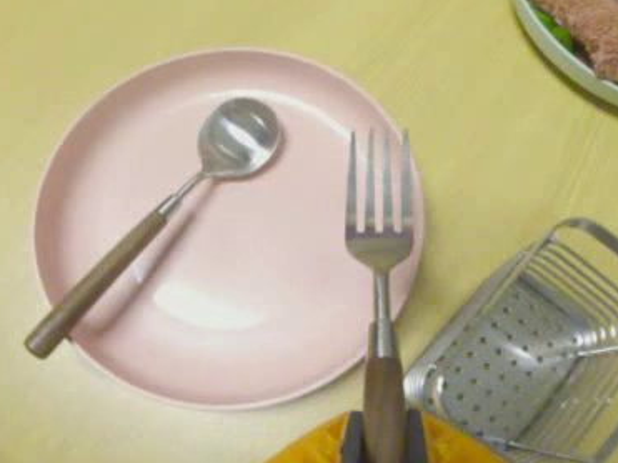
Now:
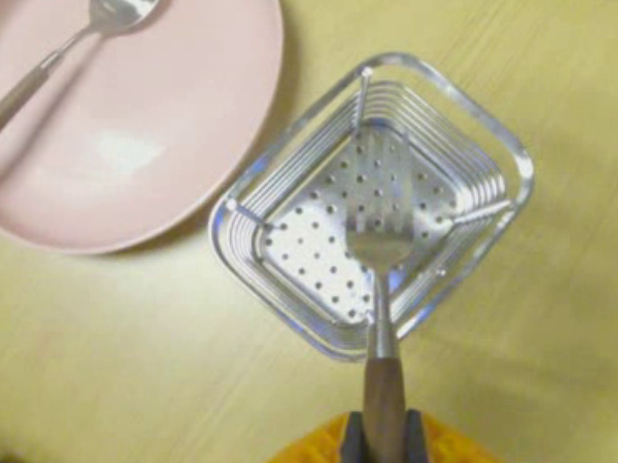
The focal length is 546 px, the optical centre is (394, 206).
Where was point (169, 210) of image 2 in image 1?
[310, 371]
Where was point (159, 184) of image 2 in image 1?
[296, 342]
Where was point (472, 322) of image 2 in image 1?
[592, 440]
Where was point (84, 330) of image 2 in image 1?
out of view
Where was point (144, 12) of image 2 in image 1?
[262, 157]
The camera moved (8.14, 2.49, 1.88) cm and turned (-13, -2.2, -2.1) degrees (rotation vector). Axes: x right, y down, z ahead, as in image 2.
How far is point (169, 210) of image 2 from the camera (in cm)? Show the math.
In image 1: (310, 371)
Lens distortion: too large to triangulate
Estimated depth: about 25.7 cm
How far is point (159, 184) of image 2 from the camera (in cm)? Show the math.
In image 1: (296, 342)
Lens distortion: too large to triangulate
Estimated depth: about 27.0 cm
